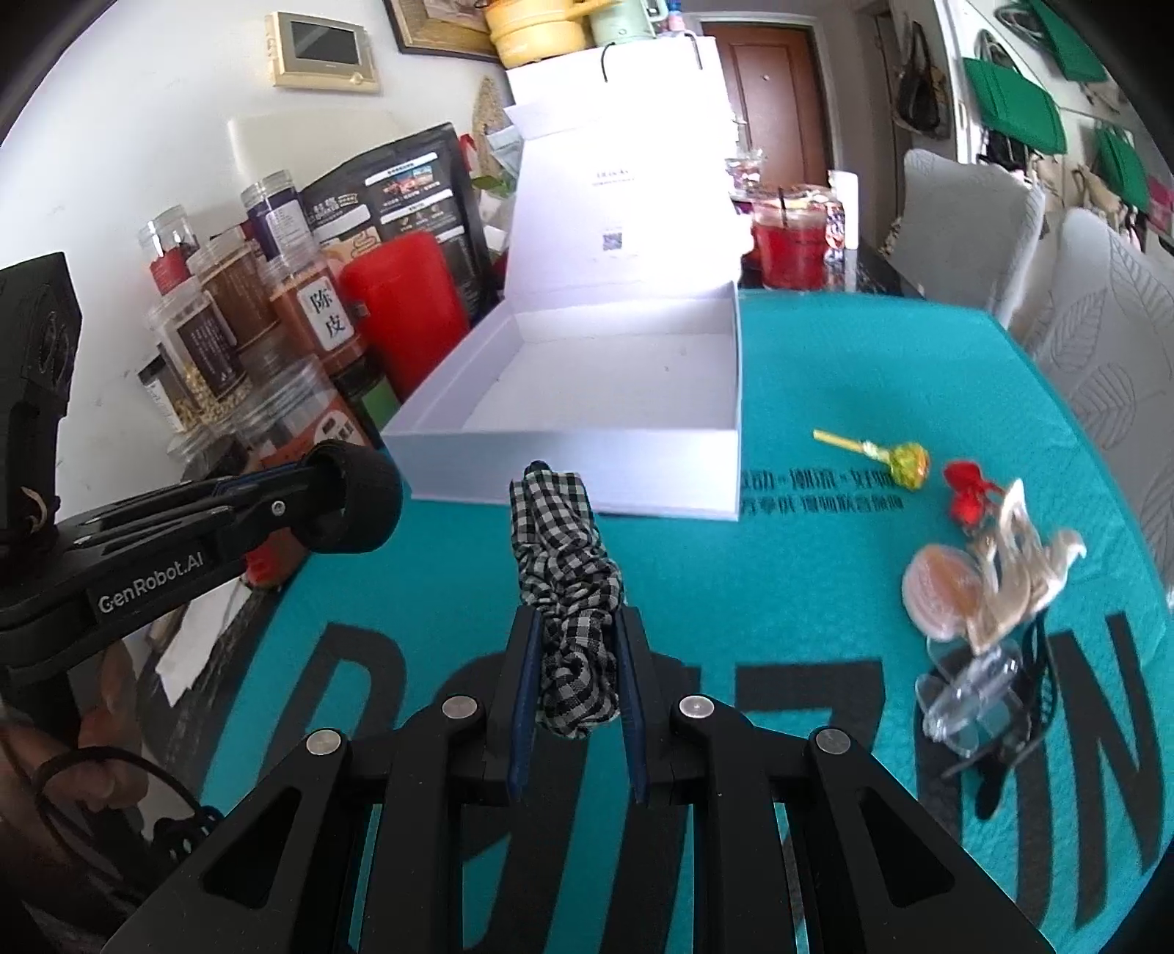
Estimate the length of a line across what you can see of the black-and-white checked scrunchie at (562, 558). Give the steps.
True size ~ 2.8 cm
Opposite edges: (525, 604), (623, 590)
Size in the image = sqrt((623 - 525)**2 + (604 - 590)**2) = 99 px
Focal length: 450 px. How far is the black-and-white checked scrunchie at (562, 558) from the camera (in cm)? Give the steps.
Distance = focal length * true size / size in the image = 450 * 2.8 / 99 = 12.7 cm
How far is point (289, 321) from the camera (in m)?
0.298
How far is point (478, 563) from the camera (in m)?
0.258
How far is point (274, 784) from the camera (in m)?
0.048
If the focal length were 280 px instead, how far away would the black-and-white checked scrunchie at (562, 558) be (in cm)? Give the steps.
Distance = focal length * true size / size in the image = 280 * 2.8 / 99 = 7.9 cm
